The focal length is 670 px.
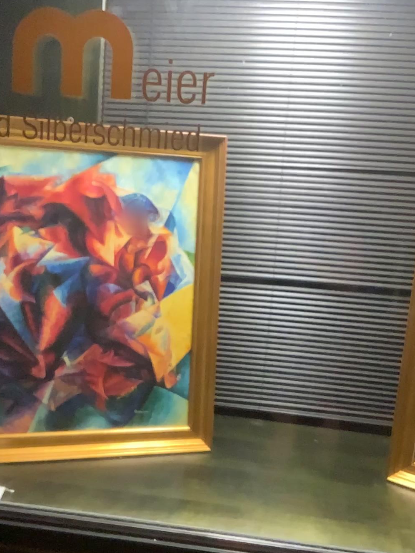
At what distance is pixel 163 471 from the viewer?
1.77 metres

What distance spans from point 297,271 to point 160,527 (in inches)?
24.8

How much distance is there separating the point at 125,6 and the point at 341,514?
1.55 m

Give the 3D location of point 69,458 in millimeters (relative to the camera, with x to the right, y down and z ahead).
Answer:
(-320, 423, 1553)

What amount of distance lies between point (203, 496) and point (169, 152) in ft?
2.81

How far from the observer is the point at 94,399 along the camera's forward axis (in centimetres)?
182

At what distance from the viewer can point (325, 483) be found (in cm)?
177

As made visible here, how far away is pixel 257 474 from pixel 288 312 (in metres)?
0.45

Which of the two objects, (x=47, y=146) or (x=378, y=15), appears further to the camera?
(x=378, y=15)

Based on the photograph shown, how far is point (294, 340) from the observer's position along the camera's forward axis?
182 cm

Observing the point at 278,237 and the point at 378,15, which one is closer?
the point at 278,237

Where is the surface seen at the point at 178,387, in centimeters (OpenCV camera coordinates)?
(-7, 29, 174)

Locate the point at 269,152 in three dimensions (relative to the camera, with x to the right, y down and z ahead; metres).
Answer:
(0.12, -0.24, 1.32)

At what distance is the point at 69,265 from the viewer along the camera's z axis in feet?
5.56

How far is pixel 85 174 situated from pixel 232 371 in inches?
26.3

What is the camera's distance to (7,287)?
1798mm

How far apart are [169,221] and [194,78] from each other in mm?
541

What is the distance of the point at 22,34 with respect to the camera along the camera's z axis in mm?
1336

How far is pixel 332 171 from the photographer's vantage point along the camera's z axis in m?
1.31

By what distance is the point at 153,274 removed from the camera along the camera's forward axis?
1648 mm
